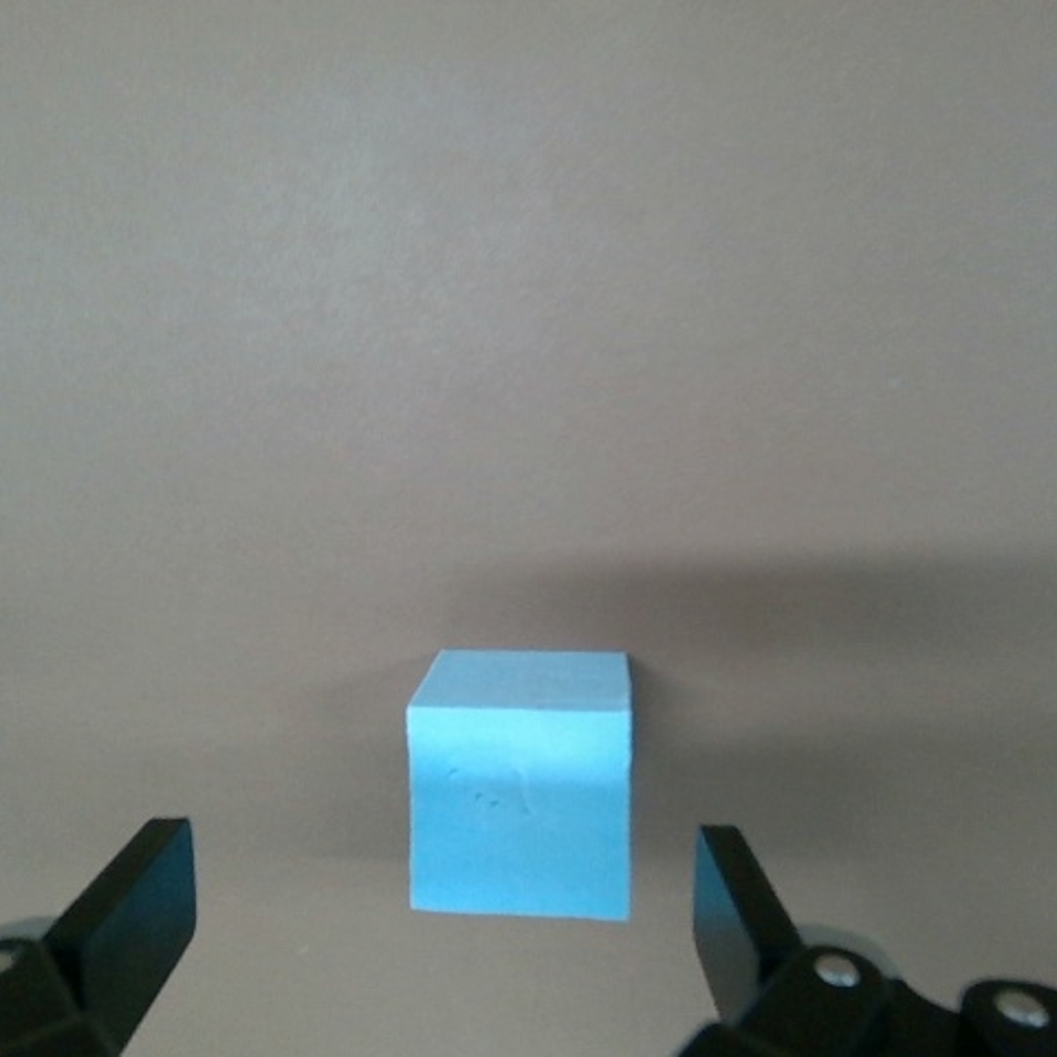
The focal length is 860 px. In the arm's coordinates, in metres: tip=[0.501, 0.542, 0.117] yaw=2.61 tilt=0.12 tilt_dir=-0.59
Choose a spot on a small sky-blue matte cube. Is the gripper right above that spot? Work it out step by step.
Small sky-blue matte cube: pixel (522, 780)
Going straight down, the gripper lands at: (487, 745)
Error right in the image ≈ 0.009 m
Error up in the image ≈ -0.009 m
Image right, in the arm's axes = (cos(yaw), sin(yaw)) = (cos(2.61), sin(2.61)) = (-0.862, 0.507)
Image up, in the arm's axes = (-sin(yaw), cos(yaw)) = (-0.507, -0.862)
Move = error right · image right + error up · image up = 0.009 · (-0.862, 0.507) + (-0.009) · (-0.507, -0.862) = (-0.003, 0.012) m
Goal = tip + move = (0.501, 0.542) + (-0.003, 0.012) = (0.498, 0.554) m
Length of the move = √((-0.003)² + 0.012²) = 0.012 m
Lined up (within 0.02 m)? 0.012 < 0.02, so yes
